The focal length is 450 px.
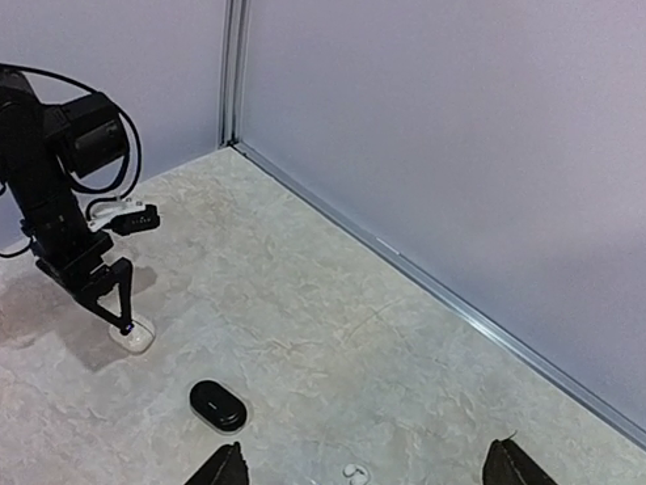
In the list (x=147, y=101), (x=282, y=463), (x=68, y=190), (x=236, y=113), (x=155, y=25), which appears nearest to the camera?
(x=68, y=190)

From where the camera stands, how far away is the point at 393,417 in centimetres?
47.5

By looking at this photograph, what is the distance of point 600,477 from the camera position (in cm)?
42.6

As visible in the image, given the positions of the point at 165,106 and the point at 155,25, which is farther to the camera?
the point at 165,106

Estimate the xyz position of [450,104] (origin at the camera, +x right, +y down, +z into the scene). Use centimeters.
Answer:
(15.4, -17.0, 51.4)

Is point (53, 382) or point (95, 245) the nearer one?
point (95, 245)

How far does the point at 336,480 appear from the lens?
41.3 centimetres

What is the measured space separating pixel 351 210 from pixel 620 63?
0.46 metres

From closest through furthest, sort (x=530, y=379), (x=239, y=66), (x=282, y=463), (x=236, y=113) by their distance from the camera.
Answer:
(x=282, y=463) < (x=530, y=379) < (x=239, y=66) < (x=236, y=113)

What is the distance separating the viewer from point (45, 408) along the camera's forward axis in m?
0.41

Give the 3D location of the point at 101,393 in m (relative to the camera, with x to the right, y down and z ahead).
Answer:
(-0.249, 0.167, 0.439)

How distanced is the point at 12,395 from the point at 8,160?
0.906 ft

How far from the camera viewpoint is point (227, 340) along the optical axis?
1.708ft

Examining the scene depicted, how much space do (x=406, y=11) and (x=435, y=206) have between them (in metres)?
0.26

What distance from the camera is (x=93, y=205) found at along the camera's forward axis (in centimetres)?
44.4

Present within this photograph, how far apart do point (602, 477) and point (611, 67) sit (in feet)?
1.58

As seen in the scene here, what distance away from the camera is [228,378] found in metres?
0.48

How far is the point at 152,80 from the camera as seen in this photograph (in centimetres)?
66.4

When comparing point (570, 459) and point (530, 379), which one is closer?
point (570, 459)

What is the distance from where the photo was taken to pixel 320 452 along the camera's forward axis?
434mm

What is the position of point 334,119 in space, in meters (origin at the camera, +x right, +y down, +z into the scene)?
(0.017, -0.185, 0.659)

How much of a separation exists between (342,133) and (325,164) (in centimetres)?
7.2

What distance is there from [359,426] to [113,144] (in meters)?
0.38
